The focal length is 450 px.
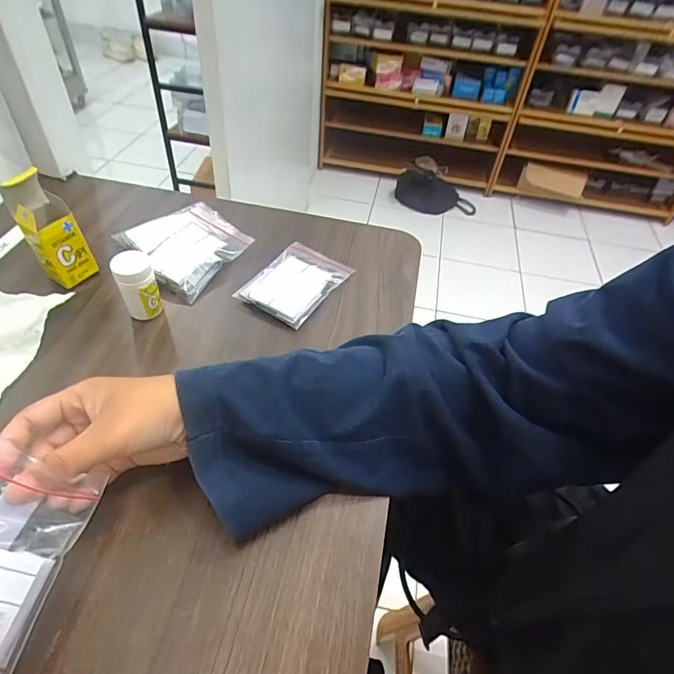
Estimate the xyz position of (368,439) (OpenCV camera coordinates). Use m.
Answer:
(0.020, 0.066, 0.288)

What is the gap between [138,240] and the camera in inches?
17.02

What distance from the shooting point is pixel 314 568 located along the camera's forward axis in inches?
10.36

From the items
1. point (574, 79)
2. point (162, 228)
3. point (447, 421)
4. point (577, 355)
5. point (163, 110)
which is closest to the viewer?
point (577, 355)

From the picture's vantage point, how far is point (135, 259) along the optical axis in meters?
0.358

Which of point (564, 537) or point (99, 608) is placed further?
point (564, 537)

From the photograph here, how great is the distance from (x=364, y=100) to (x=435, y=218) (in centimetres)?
61.6

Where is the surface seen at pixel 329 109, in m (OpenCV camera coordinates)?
(-0.035, -1.011, 1.996)

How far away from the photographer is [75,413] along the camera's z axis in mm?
264

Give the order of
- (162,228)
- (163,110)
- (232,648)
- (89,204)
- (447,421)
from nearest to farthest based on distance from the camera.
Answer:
1. (232,648)
2. (447,421)
3. (162,228)
4. (89,204)
5. (163,110)

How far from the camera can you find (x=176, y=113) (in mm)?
1457

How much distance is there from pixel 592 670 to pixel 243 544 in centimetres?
19.2

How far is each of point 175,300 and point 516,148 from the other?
1907 mm

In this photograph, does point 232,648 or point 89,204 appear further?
point 89,204

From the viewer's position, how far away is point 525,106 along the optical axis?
1777mm

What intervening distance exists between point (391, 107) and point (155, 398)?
2026 millimetres

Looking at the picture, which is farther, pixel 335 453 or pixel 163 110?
pixel 163 110

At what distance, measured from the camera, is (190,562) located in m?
0.260

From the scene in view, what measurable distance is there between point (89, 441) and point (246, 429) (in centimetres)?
8.3

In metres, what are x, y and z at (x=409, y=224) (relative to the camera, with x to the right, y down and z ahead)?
(0.328, -0.511, 2.032)

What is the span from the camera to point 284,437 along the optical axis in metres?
0.270

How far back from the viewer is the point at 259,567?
0.262m

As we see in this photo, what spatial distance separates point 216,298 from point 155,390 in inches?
6.23
